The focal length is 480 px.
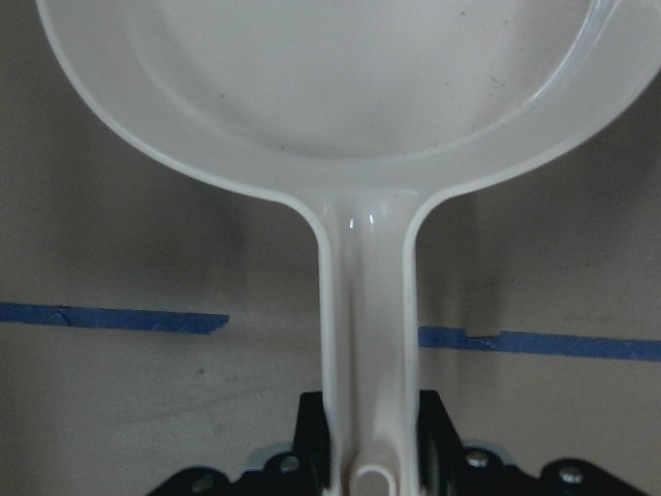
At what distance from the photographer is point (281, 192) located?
156 mm

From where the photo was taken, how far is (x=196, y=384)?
23.4 cm

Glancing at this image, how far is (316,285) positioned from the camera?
222 millimetres

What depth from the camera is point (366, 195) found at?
16.0 cm

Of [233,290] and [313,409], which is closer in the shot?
[313,409]

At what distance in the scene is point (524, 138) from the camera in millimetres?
181

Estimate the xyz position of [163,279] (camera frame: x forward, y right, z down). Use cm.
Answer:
(22.6, -7.9, 1.5)

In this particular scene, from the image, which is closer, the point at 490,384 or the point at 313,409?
the point at 313,409

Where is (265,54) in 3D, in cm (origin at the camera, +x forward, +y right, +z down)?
(20.5, -2.8, -8.3)

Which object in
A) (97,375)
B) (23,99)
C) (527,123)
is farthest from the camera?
(97,375)

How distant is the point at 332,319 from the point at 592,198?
134 mm

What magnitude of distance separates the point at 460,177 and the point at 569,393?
12.9 cm

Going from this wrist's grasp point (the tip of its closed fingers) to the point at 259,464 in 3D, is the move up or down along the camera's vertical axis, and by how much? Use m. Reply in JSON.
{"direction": "down", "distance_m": 0.050}

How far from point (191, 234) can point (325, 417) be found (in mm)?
116

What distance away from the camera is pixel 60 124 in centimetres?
21.6

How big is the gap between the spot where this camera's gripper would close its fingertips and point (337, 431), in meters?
0.018

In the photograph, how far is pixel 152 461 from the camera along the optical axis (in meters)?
0.244

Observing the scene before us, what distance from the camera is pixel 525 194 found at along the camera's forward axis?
20.9 centimetres

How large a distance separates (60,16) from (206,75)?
0.190ft

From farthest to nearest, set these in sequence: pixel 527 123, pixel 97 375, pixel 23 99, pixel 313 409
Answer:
pixel 97 375 > pixel 23 99 > pixel 527 123 > pixel 313 409

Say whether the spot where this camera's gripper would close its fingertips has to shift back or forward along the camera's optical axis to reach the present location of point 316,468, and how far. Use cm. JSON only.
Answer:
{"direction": "back", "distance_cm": 3.5}

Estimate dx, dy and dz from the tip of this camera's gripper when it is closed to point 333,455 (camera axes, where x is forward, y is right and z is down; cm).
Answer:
(-1.5, -1.2, 0.5)

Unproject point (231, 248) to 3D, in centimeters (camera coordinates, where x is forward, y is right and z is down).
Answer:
(22.1, -4.6, 0.0)

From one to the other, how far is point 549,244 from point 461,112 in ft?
0.231

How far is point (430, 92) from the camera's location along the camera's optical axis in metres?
0.205

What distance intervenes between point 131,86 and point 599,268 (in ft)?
0.688

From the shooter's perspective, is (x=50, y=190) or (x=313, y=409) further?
(x=50, y=190)
